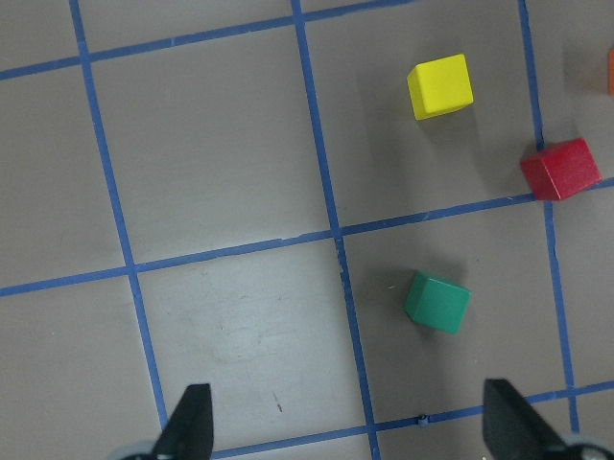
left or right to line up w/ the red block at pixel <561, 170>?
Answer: right
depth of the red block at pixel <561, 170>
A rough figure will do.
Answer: roughly 45cm
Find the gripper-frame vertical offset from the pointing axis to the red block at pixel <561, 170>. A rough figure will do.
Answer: 9cm up
